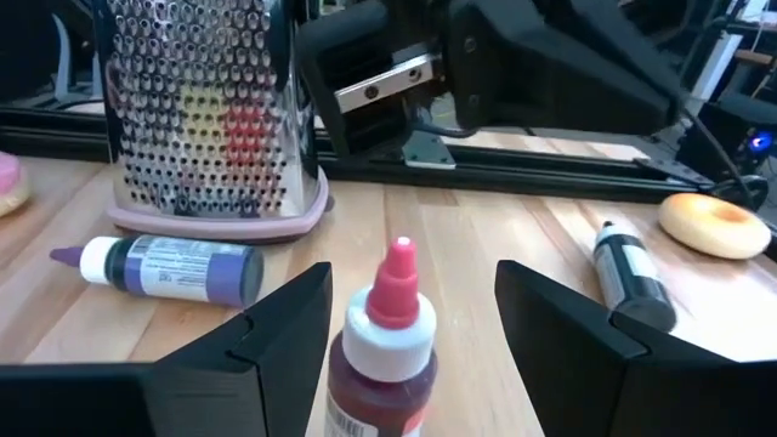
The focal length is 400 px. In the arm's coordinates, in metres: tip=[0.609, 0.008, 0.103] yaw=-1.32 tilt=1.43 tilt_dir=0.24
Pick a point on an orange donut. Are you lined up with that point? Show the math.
Orange donut: at (705, 222)
Where the gripper would land if it went straight down: (420, 309)
Error right in the picture ≈ 0.278 m
Error up in the picture ≈ 0.217 m
Picture right, in the arm's axes = (cos(yaw), sin(yaw)) = (cos(-1.32), sin(-1.32)) = (0.248, -0.969)
Picture up, in the arm's axes = (-sin(yaw), cos(yaw)) = (0.969, 0.248)
Move = error right × picture right + error up × picture up = 0.278 × (0.248, -0.969) + 0.217 × (0.969, 0.248) = (0.279, -0.216) m
New position = tip + move = (0.609, 0.008) + (0.279, -0.216) = (0.888, -0.208) m
Distance to move = √(0.279² + (-0.216)²) = 0.353 m
Lined up (within 0.02 m)? 0.353 ≥ 0.02, so no
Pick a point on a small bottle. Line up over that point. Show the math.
Small bottle: at (152, 266)
Where the gripper would land if it went straight down: (420, 309)
Error right in the picture ≈ -0.137 m
Error up in the picture ≈ 0.093 m
Picture right, in the arm's axes = (cos(yaw), sin(yaw)) = (cos(-1.32), sin(-1.32)) = (0.248, -0.969)
Picture up, in the arm's axes = (-sin(yaw), cos(yaw)) = (0.969, 0.248)
Move = error right × picture right + error up × picture up = -0.137 × (0.248, -0.969) + 0.093 × (0.969, 0.248) = (0.056, 0.156) m
New position = tip + move = (0.609, 0.008) + (0.056, 0.156) = (0.665, 0.164) m
Distance to move = √(0.056² + 0.156²) = 0.166 m
Lined up already (within 0.02 m)? 0.166 ≥ 0.02, so no
